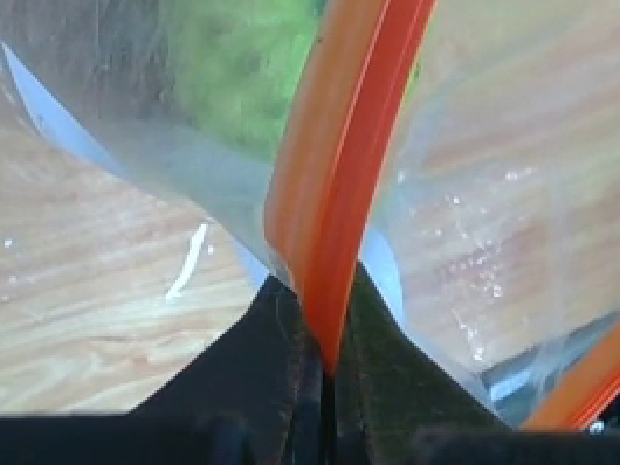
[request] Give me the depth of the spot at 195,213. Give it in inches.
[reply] 14.7
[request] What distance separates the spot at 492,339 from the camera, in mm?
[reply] 479
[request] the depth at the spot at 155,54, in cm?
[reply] 32.8
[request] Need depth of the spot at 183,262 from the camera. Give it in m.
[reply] 0.377
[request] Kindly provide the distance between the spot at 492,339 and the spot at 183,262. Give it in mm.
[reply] 184
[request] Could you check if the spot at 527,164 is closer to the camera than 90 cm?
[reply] yes
